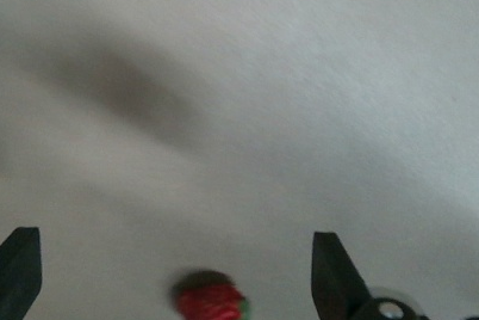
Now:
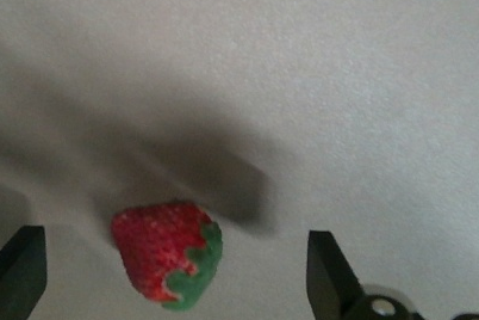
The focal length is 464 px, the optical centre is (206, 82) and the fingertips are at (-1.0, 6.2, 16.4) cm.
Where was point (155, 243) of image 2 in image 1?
[210, 319]
